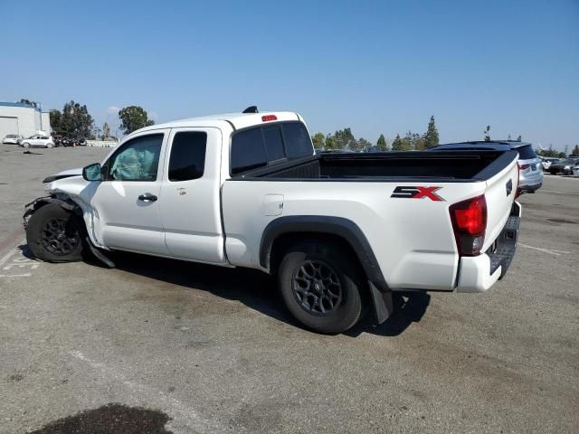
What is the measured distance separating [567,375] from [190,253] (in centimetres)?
337

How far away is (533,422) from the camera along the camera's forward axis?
2.79 metres

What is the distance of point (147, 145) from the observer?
16.3ft

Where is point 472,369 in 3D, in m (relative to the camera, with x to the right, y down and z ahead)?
(1.37, 1.14, 3.42)

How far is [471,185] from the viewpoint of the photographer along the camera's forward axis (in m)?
3.11

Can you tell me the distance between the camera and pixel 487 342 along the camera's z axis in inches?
152

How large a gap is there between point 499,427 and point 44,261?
5654 mm

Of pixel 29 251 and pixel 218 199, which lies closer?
pixel 218 199

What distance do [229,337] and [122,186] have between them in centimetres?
222

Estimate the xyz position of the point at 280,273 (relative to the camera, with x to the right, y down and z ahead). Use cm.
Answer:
(-8, 50, 403)

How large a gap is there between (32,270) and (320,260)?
3991mm

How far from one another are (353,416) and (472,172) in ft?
10.4

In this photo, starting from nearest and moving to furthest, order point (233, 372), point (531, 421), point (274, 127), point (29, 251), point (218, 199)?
1. point (531, 421)
2. point (233, 372)
3. point (218, 199)
4. point (274, 127)
5. point (29, 251)

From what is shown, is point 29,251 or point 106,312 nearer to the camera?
point 106,312

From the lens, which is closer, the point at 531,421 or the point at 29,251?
the point at 531,421

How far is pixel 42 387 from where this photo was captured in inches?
125

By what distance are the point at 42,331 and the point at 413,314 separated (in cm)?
340

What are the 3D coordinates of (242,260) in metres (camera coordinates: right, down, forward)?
(-0.43, 0.41, 4.27)

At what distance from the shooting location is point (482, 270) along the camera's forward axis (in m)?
3.24

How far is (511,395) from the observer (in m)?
3.08

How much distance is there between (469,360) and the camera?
3.56 meters

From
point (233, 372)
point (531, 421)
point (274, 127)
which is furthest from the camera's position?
point (274, 127)

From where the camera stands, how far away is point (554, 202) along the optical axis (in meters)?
13.4
